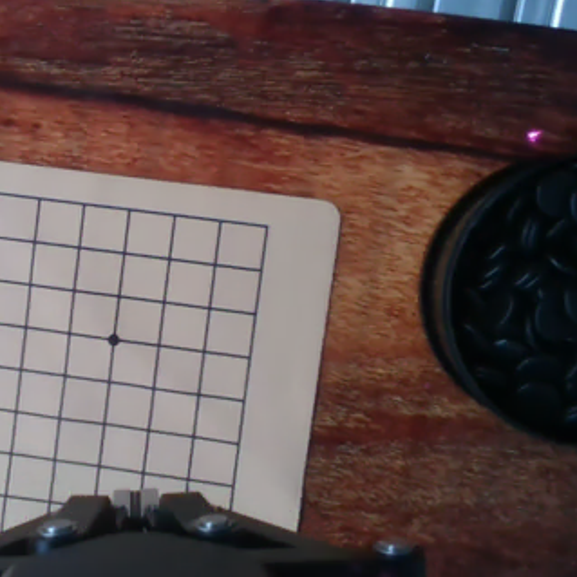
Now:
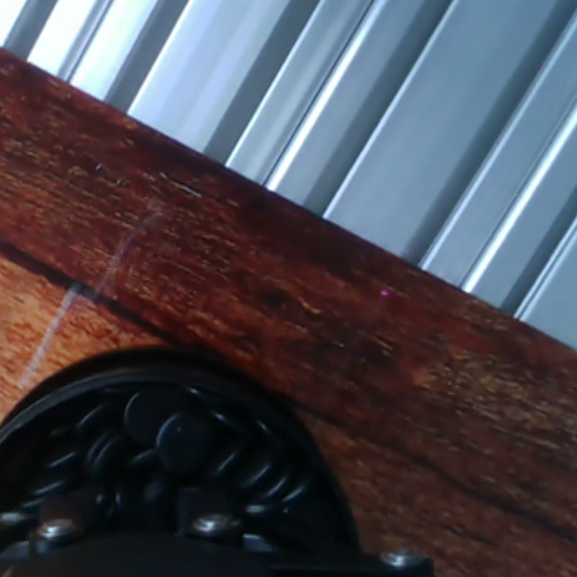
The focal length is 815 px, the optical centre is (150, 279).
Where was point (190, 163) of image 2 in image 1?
[493, 29]
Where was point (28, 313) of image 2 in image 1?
[408, 178]
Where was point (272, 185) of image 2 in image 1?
[557, 24]
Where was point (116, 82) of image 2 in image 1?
out of view
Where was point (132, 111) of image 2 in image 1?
[438, 9]
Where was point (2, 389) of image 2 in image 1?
[407, 239]
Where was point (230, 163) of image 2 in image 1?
[521, 19]
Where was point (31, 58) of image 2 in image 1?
[354, 0]
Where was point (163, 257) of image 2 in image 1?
[495, 103]
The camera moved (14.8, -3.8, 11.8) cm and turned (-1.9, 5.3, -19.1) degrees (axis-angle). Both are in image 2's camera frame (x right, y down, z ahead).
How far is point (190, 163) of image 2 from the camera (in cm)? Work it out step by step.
Same point in image 1: (493, 29)
Lens distortion: small
With the camera's turn undone = (493, 29) rotated by (1.9, -5.3, 19.1) degrees = (475, 120)
Disparity in x = 475 - 190 = 285 px
Pixels from centre = 475 - 150 = 325 px
Depth = (focal length * move right - pixels from centre * move ahead) / disparity = (815 * 14.8 - 325 * 11.8) / 285 = (12062 - 3835) / 285 = 8227 / 285 = 28.9 cm
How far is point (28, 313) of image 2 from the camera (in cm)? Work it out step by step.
Same point in image 1: (408, 178)
Lens distortion: small
With the camera's turn undone = (408, 178) rotated by (1.9, -5.3, 19.1) degrees = (352, 230)
Disparity in x = 352 - 28 = 324 px
Pixels from centre = 352 - 150 = 202 px
Depth = (focal length * move right - pixels from centre * move ahead) / disparity = (815 * 14.8 - 202 * 11.8) / 324 = (12062 - 2383.6) / 324 = 9678.4 / 324 = 29.9 cm
